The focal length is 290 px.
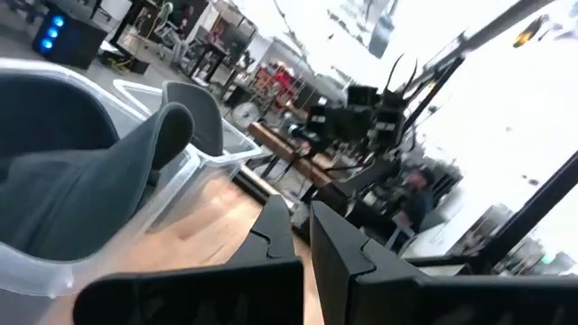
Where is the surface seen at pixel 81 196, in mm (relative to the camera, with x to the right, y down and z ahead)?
(-153, 23, 211)

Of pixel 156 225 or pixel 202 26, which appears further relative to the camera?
pixel 202 26

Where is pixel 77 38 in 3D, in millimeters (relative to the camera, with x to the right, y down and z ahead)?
(-2061, -1224, 2786)

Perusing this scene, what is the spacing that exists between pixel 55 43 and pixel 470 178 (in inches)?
192.31

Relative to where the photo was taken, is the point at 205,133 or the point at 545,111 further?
the point at 545,111

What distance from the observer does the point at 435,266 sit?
0.744 m

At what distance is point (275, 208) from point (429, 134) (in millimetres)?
4417

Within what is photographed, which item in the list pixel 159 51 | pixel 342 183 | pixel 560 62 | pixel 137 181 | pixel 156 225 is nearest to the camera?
pixel 137 181

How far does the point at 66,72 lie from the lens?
30.7 centimetres

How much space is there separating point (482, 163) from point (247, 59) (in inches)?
140.15

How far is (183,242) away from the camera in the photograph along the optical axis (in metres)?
0.445

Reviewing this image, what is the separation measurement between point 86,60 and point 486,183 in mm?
4919

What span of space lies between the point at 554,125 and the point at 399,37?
7.264 feet

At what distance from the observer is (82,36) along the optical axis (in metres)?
2.821

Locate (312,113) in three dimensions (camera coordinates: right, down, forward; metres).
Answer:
(0.045, -0.107, 0.602)

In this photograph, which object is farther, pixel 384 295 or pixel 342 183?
pixel 342 183

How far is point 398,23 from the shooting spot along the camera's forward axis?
13.574 feet

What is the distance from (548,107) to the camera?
344.2 centimetres

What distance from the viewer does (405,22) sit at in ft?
13.425

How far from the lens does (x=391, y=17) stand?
4.171 meters

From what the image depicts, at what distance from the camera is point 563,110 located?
3371 millimetres

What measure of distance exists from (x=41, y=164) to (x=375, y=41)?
464.9cm

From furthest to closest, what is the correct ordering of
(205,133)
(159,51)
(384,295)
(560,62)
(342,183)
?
(159,51) → (560,62) → (342,183) → (205,133) → (384,295)
